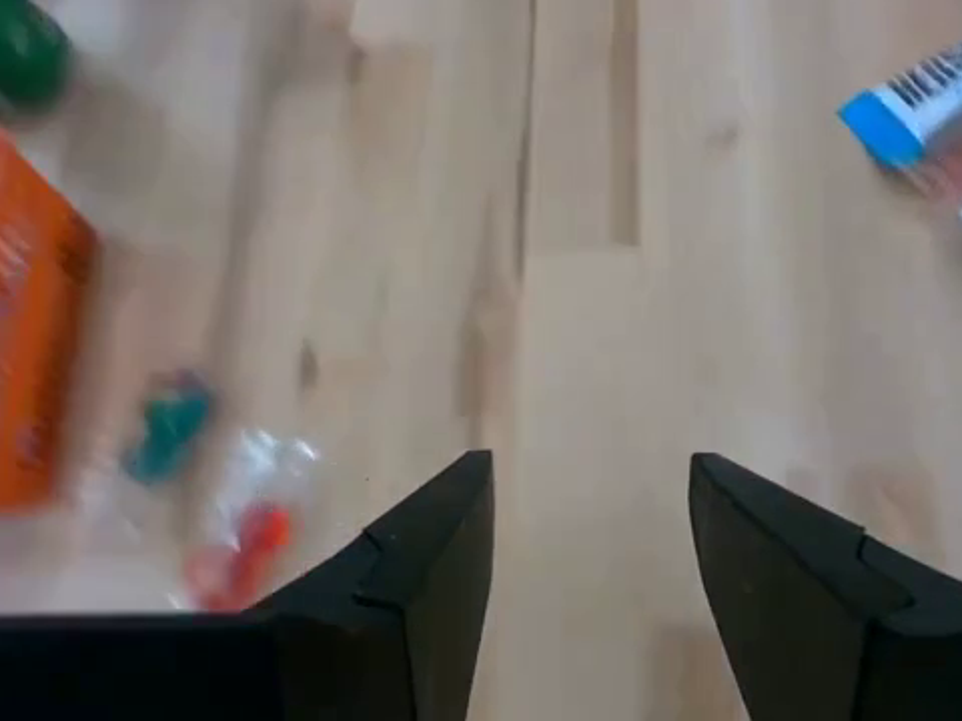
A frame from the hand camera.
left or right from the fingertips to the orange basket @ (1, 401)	left
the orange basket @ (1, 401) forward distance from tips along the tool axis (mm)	120
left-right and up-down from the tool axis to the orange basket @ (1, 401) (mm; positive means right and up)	-207, -37
